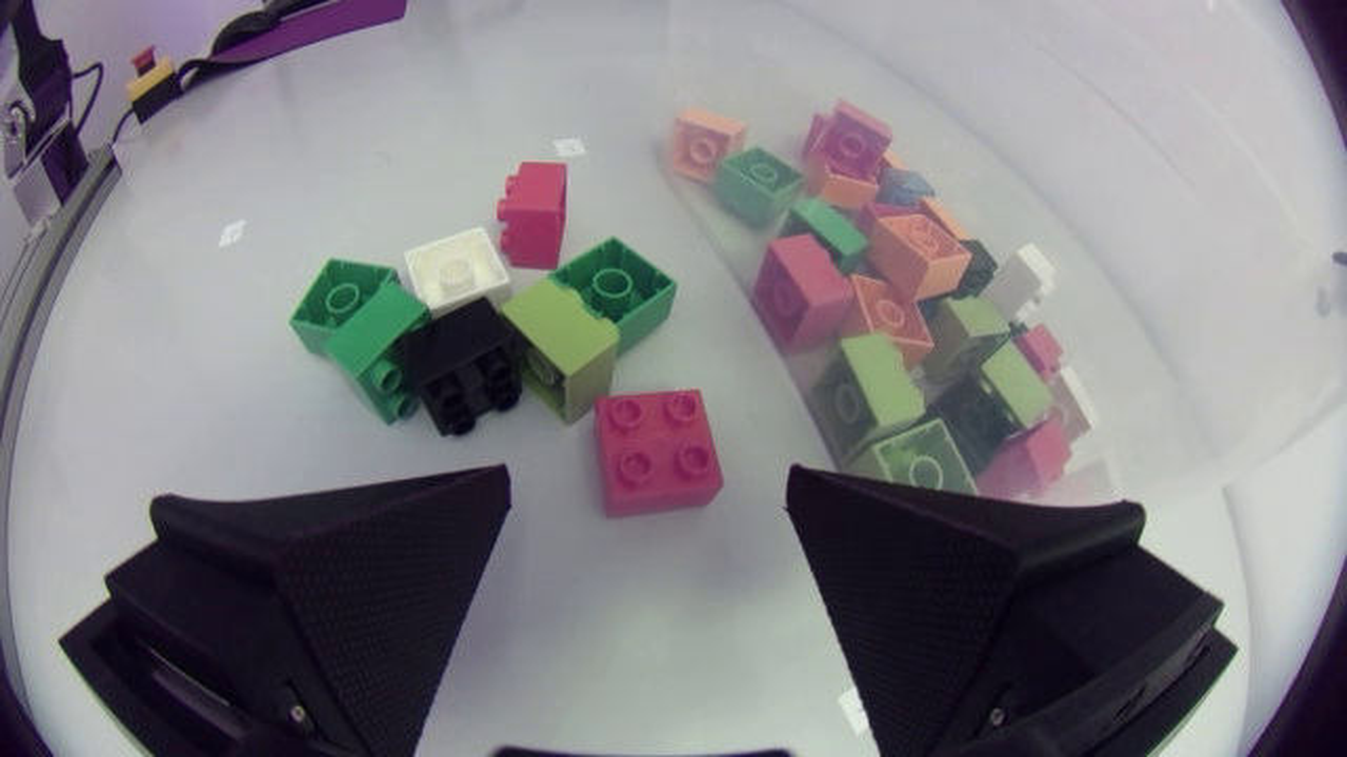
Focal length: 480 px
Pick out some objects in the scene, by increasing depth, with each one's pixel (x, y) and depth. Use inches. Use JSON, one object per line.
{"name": "white toy brick", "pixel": [1026, 278], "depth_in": 2.6}
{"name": "pink toy brick", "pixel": [1038, 345], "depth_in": 2.6}
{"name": "light green toy brick", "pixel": [962, 331], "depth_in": 3.4}
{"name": "orange toy brick", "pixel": [912, 253], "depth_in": 3.8}
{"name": "orange toy brick", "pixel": [878, 308], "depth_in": 4.5}
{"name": "green toy brick", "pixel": [363, 345], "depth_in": 4.7}
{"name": "green toy brick", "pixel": [836, 232], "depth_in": 4.8}
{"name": "green toy brick", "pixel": [866, 394], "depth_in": 5.0}
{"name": "pink toy brick", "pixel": [657, 451], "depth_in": 5.1}
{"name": "green toy brick", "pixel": [571, 352], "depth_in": 5.1}
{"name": "green toy brick", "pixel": [339, 289], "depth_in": 5.6}
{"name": "white toy brick", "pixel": [445, 274], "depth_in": 6.0}
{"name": "pink toy brick", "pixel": [798, 295], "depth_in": 6.0}
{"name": "green toy brick", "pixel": [756, 186], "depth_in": 6.2}
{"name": "red toy brick", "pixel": [533, 207], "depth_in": 6.4}
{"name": "green toy brick", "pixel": [617, 284], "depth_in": 6.5}
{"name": "orange toy brick", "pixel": [699, 141], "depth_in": 7.4}

